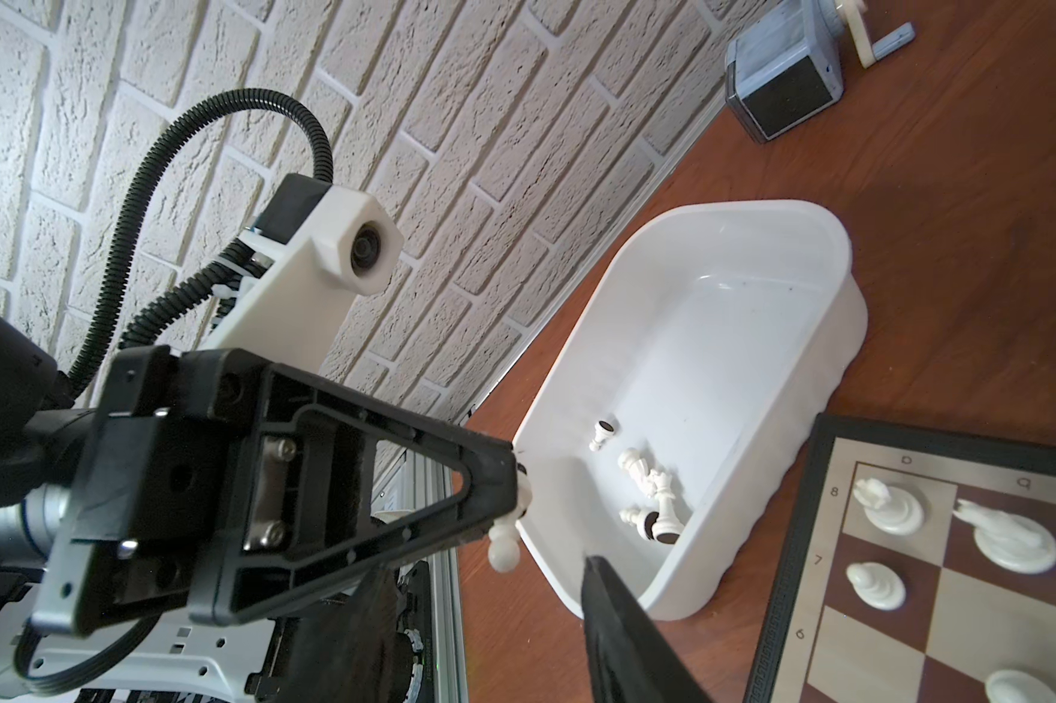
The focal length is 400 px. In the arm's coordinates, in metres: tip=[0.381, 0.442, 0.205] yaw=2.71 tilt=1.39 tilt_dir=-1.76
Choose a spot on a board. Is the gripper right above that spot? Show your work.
Board: pixel (844, 660)
Where the gripper would land: (816, 671)
Gap right in the picture ≈ 0.013 m
Gap up in the picture ≈ 0.001 m
Picture right, in the arm's axes = (cos(yaw), sin(yaw)) = (cos(2.71), sin(2.71)) = (-0.908, 0.418)
Picture up, in the arm's axes = (-sin(yaw), cos(yaw)) = (-0.418, -0.908)
Move = gap right × picture right + gap up × picture up = 0.013 × (-0.908, 0.418) + 0.001 × (-0.418, -0.908) = (-0.012, 0.005) m
Target = tip + move = (0.381, 0.442) + (-0.012, 0.005) = (0.369, 0.447) m
Distance to move = √((-0.012)² + 0.005²) = 0.013 m
Lined up (within 0.02 m)? 0.013 < 0.02, so yes
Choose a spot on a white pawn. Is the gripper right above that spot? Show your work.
White pawn: pixel (877, 582)
Where the gripper would land: (816, 671)
Gap right in the picture ≈ 0.039 m
Gap up in the picture ≈ 0.021 m
Picture right, in the arm's axes = (cos(yaw), sin(yaw)) = (cos(2.71), sin(2.71)) = (-0.908, 0.418)
Picture up, in the arm's axes = (-sin(yaw), cos(yaw)) = (-0.418, -0.908)
Move = gap right × picture right + gap up × picture up = 0.039 × (-0.908, 0.418) + 0.021 × (-0.418, -0.908) = (-0.044, -0.003) m
Target = tip + move = (0.381, 0.442) + (-0.044, -0.003) = (0.337, 0.439) m
Distance to move = √((-0.044)² + (-0.003)²) = 0.044 m
Lined up (within 0.02 m)? 0.044 ≥ 0.02, so no
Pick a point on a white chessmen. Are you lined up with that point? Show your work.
White chessmen: pixel (892, 510)
Where the gripper would land: (816, 671)
Gap right in the picture ≈ 0.057 m
Gap up in the picture ≈ 0.042 m
Picture right, in the arm's axes = (cos(yaw), sin(yaw)) = (cos(2.71), sin(2.71)) = (-0.908, 0.418)
Picture up, in the arm's axes = (-sin(yaw), cos(yaw)) = (-0.418, -0.908)
Move = gap right × picture right + gap up × picture up = 0.057 × (-0.908, 0.418) + 0.042 × (-0.418, -0.908) = (-0.069, -0.014) m
Target = tip + move = (0.381, 0.442) + (-0.069, -0.014) = (0.312, 0.428) m
Distance to move = √((-0.069)² + (-0.014)²) = 0.070 m
Lined up (within 0.02 m)? 0.070 ≥ 0.02, so no
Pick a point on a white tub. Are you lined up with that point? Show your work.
White tub: pixel (717, 338)
Where the gripper would land: (816, 671)
Gap right in the picture ≈ 0.027 m, after correcting for the viewing angle (in raw pixels, the point is left of the landing spot)
Gap up in the picture ≈ 0.182 m
Picture right, in the arm's axes = (cos(yaw), sin(yaw)) = (cos(2.71), sin(2.71)) = (-0.908, 0.418)
Picture up, in the arm's axes = (-sin(yaw), cos(yaw)) = (-0.418, -0.908)
Move = gap right × picture right + gap up × picture up = 0.027 × (-0.908, 0.418) + 0.182 × (-0.418, -0.908) = (-0.101, -0.154) m
Target = tip + move = (0.381, 0.442) + (-0.101, -0.154) = (0.280, 0.288) m
Distance to move = √((-0.101)² + (-0.154)²) = 0.184 m
Lined up (within 0.02 m)? 0.184 ≥ 0.02, so no
